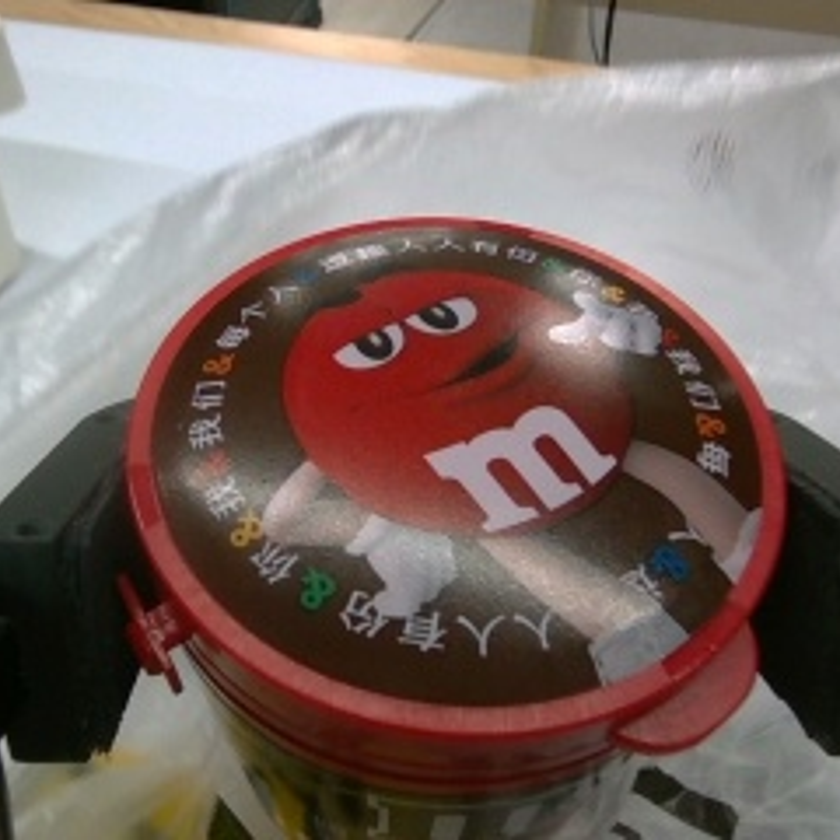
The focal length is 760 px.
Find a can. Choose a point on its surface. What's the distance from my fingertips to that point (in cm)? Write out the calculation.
Where the fingertips would meet: at (447, 463), depth ≈ 11.2 cm
Can: at (456, 470), depth ≈ 7.6 cm
Ahead = object depth - fingertip depth = 7.6 - 11.2 = -3.6 cm
Right of the fingertips ≈ -0.2 cm
Down from the fingertips ≈ -0.1 cm
Total distance = √(ahead² + right² + down²) = √((-3.6)² + (-0.2)² + (-0.1)²) = 3.6 cm
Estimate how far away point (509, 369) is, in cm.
8.5
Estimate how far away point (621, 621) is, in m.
0.065
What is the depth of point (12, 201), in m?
0.310
